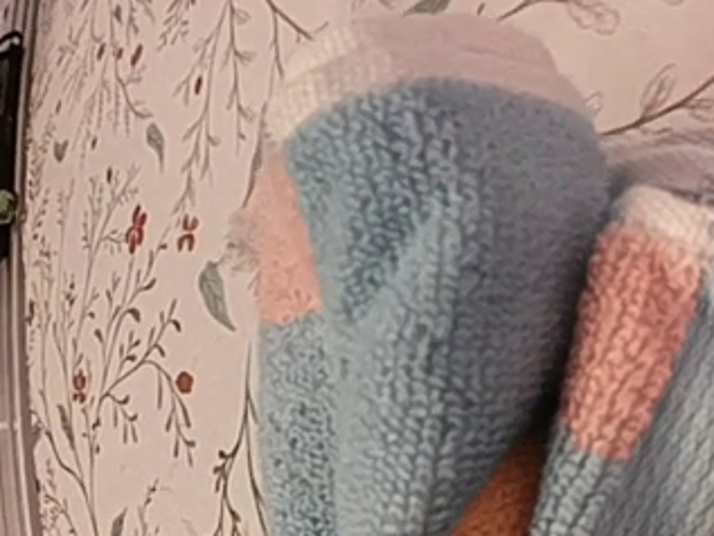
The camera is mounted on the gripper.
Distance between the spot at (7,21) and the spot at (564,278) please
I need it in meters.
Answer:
0.695 metres
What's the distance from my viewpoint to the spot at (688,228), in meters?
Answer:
0.065 metres
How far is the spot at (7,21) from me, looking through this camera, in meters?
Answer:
0.631 metres
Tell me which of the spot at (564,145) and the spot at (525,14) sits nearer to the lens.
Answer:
the spot at (564,145)
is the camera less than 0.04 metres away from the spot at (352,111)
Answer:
no
